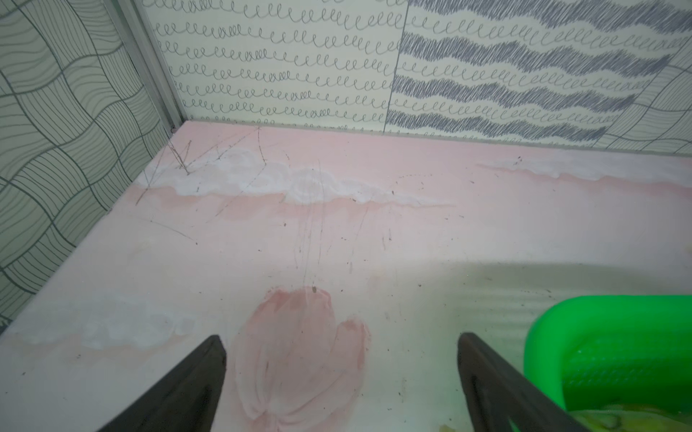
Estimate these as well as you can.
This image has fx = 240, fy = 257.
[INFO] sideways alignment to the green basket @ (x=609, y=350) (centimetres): right 17.0
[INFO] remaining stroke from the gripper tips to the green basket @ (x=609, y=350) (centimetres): 3.7
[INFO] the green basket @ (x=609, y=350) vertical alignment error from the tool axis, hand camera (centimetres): down 5.6
